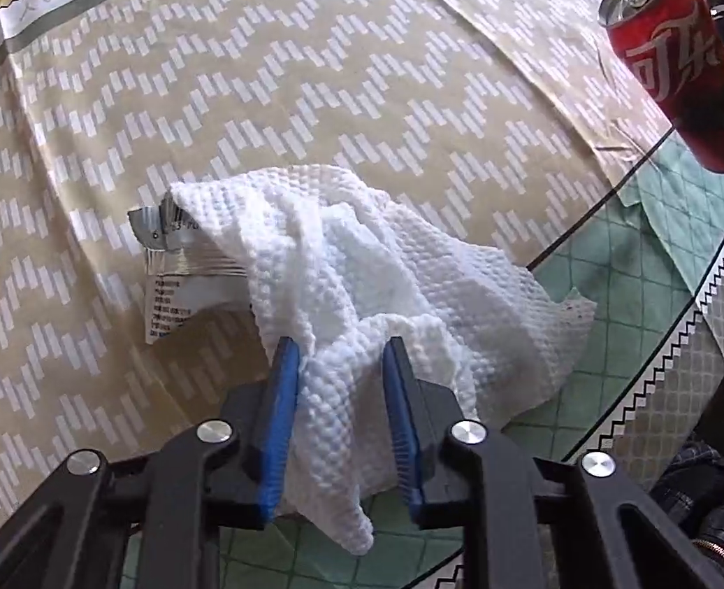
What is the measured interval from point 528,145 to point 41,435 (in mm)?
273

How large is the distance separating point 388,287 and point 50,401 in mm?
151

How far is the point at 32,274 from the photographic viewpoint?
0.506ft

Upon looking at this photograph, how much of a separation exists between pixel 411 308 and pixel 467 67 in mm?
157

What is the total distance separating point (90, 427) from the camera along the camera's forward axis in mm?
148

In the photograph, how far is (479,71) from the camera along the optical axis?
20.9 cm

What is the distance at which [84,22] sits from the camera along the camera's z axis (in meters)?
0.18

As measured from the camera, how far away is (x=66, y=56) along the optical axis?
0.18m

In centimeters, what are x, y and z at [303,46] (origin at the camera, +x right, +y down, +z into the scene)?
(-3.0, -12.9, 19.6)

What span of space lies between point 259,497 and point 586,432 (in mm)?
169

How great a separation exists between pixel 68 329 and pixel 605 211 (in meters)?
0.27

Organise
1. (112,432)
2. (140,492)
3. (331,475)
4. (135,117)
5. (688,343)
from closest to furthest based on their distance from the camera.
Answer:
(140,492) < (331,475) < (112,432) < (135,117) < (688,343)

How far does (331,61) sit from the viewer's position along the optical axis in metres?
0.20

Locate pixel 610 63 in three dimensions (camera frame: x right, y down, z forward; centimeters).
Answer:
(17.8, -15.4, 23.2)

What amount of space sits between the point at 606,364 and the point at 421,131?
5.77 inches

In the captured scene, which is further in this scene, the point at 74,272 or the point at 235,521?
the point at 74,272

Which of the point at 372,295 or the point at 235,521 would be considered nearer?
the point at 235,521

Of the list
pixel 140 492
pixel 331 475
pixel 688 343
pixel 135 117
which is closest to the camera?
pixel 140 492

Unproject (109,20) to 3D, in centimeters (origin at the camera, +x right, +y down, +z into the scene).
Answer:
(-15.0, -15.9, 18.4)

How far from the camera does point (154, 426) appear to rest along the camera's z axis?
0.501ft

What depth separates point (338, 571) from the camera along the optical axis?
0.15 meters

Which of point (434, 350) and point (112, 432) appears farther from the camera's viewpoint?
point (112, 432)

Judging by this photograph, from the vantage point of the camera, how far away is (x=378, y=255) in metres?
0.13
